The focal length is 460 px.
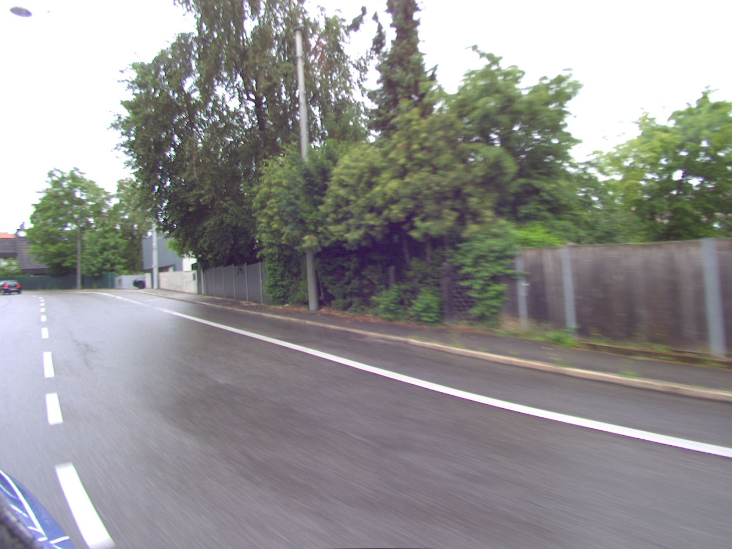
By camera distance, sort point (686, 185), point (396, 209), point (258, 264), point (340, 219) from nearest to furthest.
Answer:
point (396, 209), point (340, 219), point (686, 185), point (258, 264)

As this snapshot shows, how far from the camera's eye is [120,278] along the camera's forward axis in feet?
162

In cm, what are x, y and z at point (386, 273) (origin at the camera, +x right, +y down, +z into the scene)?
(64, -3, 1382)

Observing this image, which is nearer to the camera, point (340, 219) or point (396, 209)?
point (396, 209)

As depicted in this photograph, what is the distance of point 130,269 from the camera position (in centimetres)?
5979

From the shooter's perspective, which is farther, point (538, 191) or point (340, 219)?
point (340, 219)

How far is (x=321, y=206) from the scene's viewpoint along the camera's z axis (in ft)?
45.0

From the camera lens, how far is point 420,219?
12.7m

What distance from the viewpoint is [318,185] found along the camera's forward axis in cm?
1427

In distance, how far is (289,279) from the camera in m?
17.6

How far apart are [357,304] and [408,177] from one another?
4543 mm

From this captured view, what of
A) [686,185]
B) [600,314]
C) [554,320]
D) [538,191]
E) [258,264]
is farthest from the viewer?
[258,264]

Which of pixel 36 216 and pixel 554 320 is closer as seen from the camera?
pixel 554 320

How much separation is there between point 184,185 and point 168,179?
677 mm

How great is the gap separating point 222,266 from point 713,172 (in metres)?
22.1

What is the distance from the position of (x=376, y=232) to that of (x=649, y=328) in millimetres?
6696

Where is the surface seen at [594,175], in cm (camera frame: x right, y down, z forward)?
(669, -281, 1310)

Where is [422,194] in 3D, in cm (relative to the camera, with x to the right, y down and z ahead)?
(136, -189, 1095)

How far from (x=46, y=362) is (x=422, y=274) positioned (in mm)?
8255

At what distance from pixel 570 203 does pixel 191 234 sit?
16.2 metres

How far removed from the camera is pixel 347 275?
14.9m

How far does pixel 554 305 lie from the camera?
8.82 metres

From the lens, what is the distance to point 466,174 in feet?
33.1
